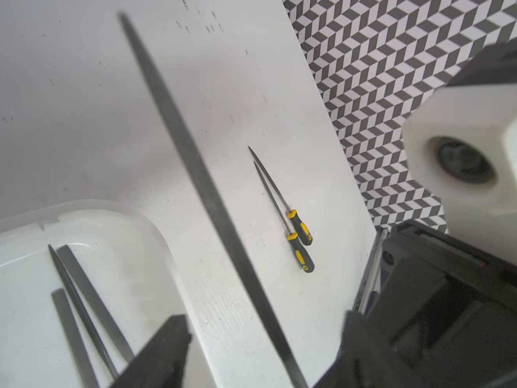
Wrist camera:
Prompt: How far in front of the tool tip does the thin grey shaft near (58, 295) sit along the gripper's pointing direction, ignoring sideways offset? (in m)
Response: 0.072m in the pointing direction.

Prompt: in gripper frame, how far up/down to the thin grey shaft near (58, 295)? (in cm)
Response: Move 8.2cm down.

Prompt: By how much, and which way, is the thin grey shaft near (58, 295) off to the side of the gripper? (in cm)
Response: Around 14.1cm to the left.

